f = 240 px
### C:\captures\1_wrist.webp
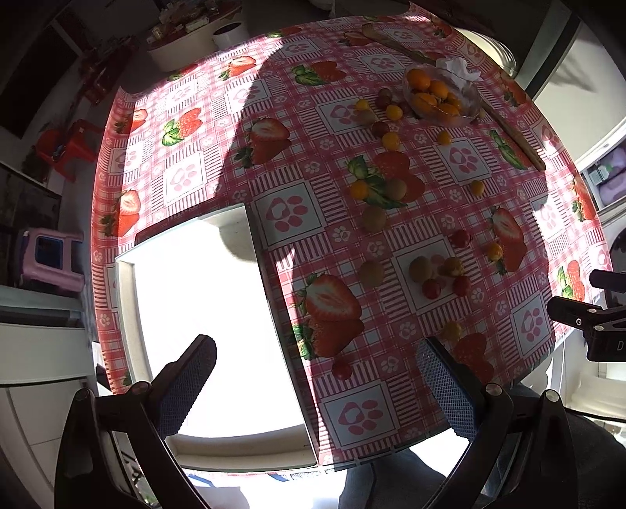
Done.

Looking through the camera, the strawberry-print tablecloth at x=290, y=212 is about 11 inches away.
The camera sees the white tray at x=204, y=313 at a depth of 10 inches.
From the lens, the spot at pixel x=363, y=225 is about 10 inches away.
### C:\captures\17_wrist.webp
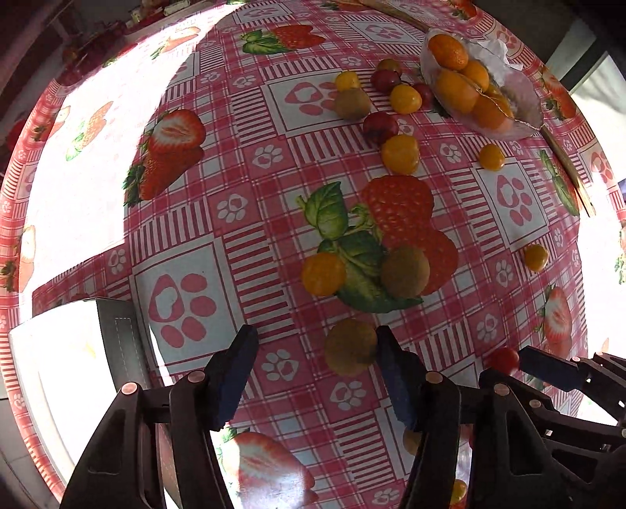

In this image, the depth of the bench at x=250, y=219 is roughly 5 inches.
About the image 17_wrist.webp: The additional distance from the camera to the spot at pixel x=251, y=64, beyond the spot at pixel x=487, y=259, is 1 inch.
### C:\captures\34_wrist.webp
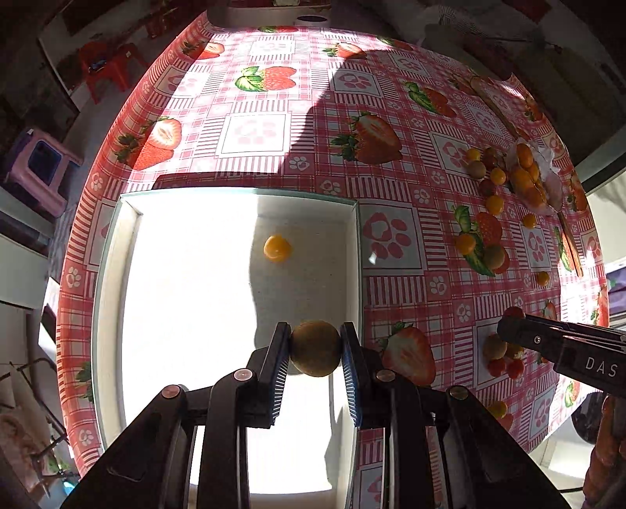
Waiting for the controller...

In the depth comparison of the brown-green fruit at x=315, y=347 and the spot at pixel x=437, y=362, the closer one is the brown-green fruit at x=315, y=347.
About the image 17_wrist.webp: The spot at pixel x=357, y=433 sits 4 inches from the camera.
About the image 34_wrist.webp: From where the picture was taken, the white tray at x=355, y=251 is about 7 inches away.
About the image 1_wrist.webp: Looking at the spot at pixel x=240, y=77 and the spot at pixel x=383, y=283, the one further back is the spot at pixel x=240, y=77.
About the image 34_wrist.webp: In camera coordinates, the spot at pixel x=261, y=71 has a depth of 10 inches.
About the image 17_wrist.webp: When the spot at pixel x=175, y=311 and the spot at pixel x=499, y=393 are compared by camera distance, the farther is the spot at pixel x=175, y=311.
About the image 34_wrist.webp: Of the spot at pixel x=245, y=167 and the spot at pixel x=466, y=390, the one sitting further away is the spot at pixel x=245, y=167.
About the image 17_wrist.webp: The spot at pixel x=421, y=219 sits 5 inches from the camera.
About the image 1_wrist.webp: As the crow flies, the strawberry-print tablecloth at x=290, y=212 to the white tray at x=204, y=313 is 6 inches.
